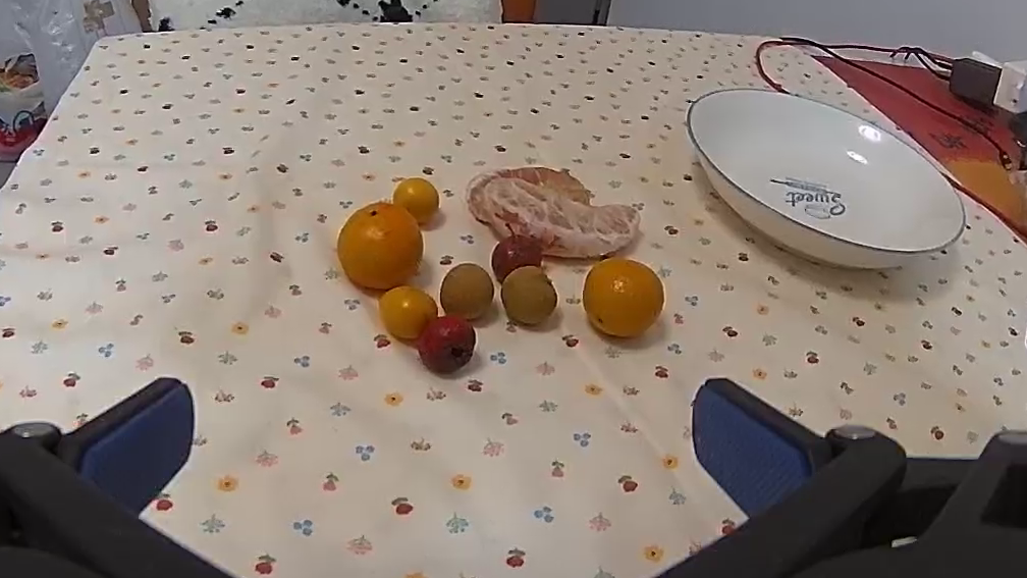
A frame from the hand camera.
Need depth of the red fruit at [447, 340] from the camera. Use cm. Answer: 32 centimetres.
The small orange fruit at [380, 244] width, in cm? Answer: 4 centimetres.
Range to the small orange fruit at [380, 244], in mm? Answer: 353 millimetres.
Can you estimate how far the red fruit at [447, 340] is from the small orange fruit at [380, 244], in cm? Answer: 6 centimetres.
